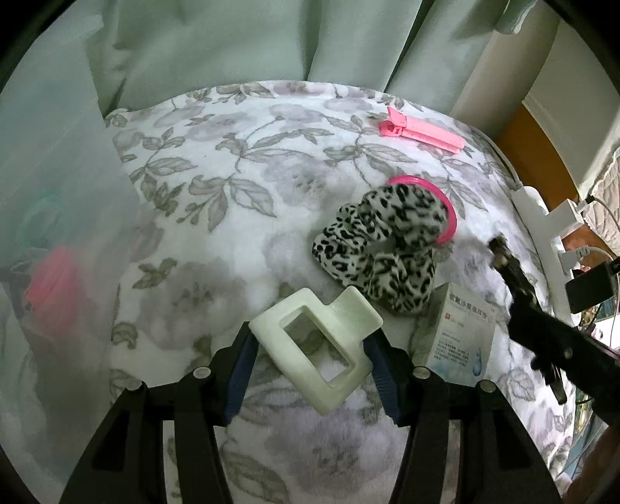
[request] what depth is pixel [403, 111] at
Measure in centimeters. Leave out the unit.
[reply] 26.5
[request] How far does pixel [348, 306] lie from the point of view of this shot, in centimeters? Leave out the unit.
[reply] 10.9
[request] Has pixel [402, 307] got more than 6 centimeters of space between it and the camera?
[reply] Yes
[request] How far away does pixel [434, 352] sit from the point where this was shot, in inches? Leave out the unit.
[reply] 4.3
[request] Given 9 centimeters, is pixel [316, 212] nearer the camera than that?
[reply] No
